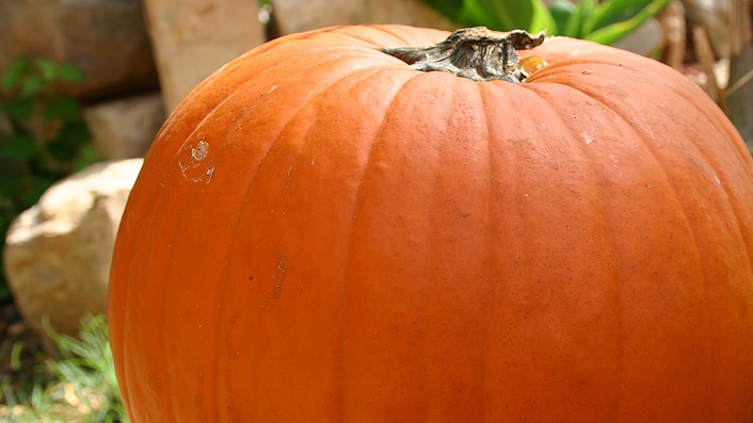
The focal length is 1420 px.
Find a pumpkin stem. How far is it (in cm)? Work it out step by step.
Pixel: (475, 53)
Edges: (387, 53), (541, 60)
Apparent size = √((541 − 387)² + (60 − 53)²) = 154 px
Actual size ≈ 7.6 cm
Distance = focal length × actual size / apparent size = 1420 × 7.6 / 154 = 70.1 cm
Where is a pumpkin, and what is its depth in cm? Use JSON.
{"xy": [444, 313], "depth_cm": 63.7}
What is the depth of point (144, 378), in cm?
69.2
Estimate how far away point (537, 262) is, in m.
0.642
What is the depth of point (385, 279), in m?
0.638
